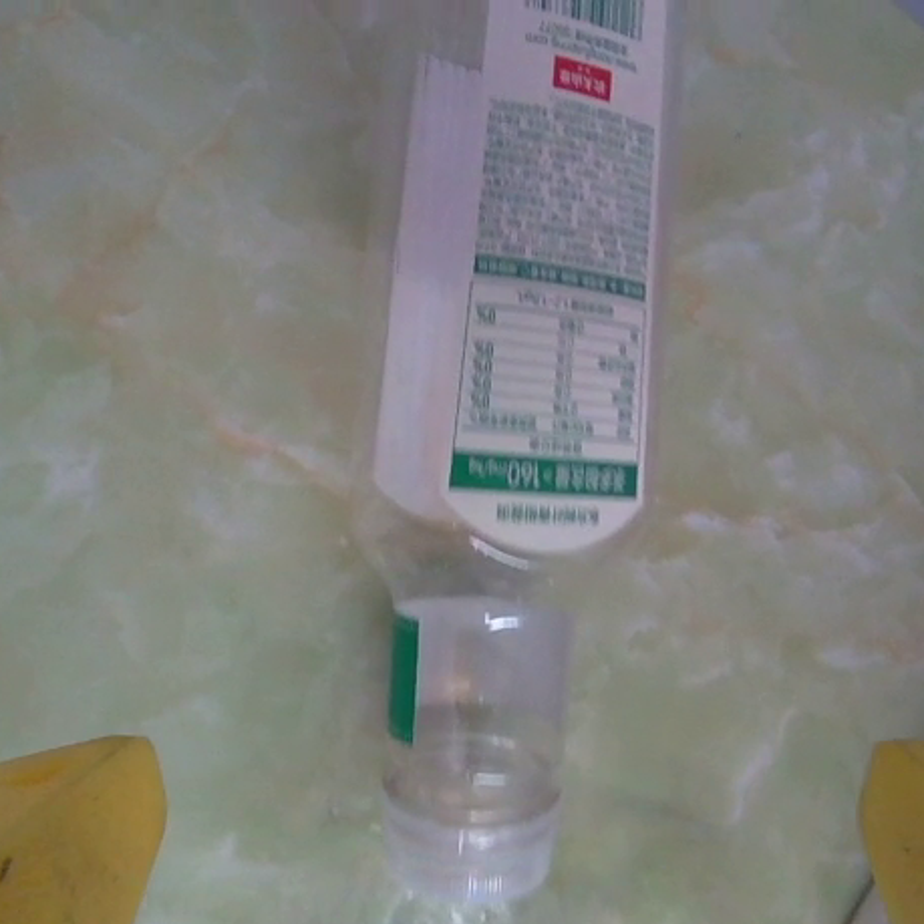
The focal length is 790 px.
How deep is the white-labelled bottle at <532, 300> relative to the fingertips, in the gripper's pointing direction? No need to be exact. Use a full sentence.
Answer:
Projected onto the approach axis, the distance from the fingertips to the white-labelled bottle at <532, 300> comes to 8cm.
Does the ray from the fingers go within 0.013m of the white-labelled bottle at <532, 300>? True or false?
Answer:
false
